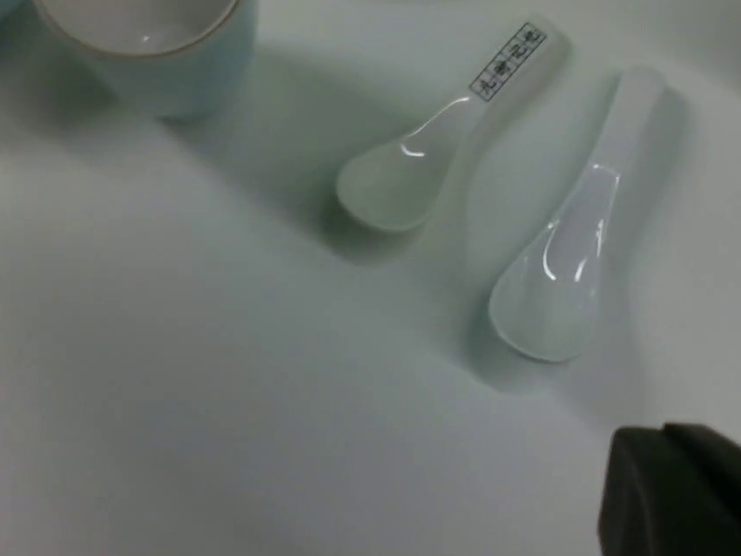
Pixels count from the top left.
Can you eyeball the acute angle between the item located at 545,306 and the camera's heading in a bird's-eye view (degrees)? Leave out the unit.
27

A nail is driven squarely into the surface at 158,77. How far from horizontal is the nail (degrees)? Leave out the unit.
5

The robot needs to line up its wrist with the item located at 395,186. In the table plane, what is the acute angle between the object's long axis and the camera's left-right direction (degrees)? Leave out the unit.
41

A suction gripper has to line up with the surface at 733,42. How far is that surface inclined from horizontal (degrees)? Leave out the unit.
0

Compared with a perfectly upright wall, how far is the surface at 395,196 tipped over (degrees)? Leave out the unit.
85

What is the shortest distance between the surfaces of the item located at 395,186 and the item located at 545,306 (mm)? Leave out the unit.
26

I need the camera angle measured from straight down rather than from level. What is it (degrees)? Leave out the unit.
15

